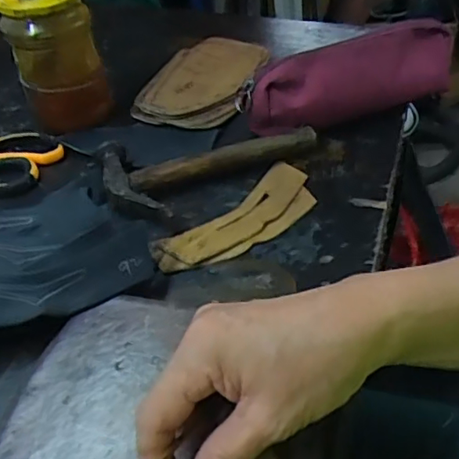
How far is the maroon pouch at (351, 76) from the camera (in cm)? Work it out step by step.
Endpoints: (250, 108), (453, 48)
True size ≈ 20.3 cm
Size in the image = sqrt((453 - 250)^2 + (108 - 48)^2) = 212 px
Focal length ≈ 570 px
Depth = focal length * true size / size in the image = 570 * 20.3 / 212 = 54.6 cm
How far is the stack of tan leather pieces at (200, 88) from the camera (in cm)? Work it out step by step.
Endpoints: (131, 115), (268, 52)
True size ≈ 16.5 cm
Size in the image = sqrt((268 - 131)^2 + (115 - 52)^2) = 151 px
Depth = focal length * true size / size in the image = 570 * 16.5 / 151 = 62.3 cm
